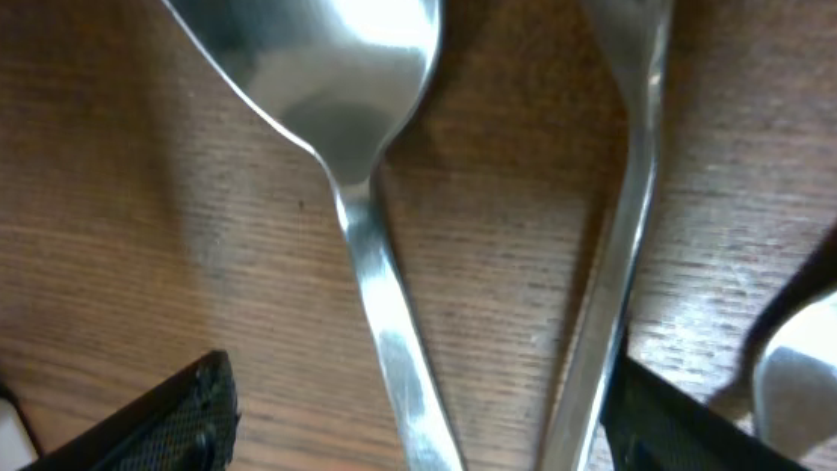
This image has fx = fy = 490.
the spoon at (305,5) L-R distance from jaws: left 0.016 m
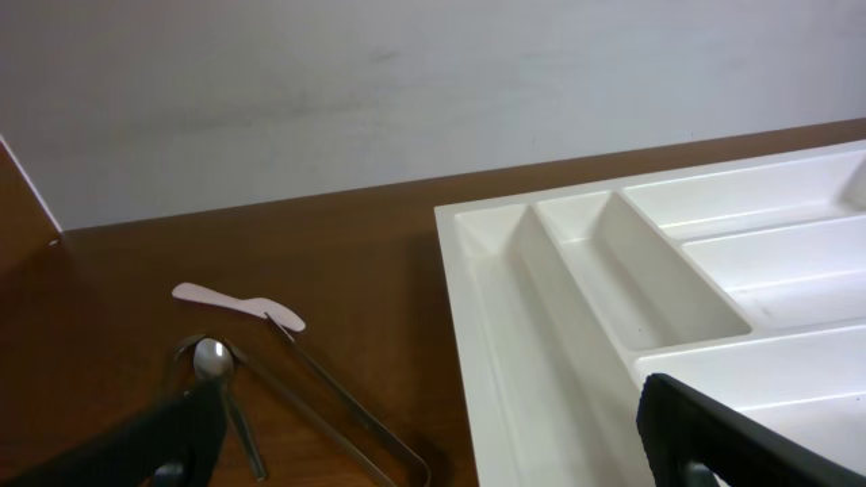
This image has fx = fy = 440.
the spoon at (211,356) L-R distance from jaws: left 0.175 m
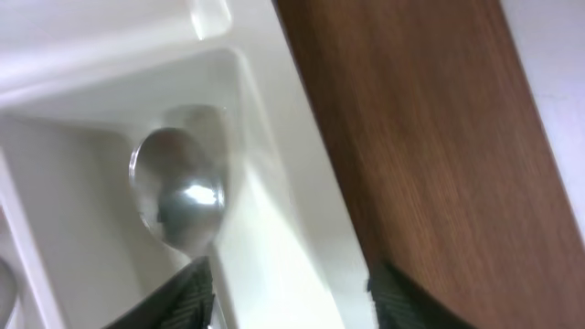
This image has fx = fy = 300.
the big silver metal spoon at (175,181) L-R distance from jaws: left 0.058 m
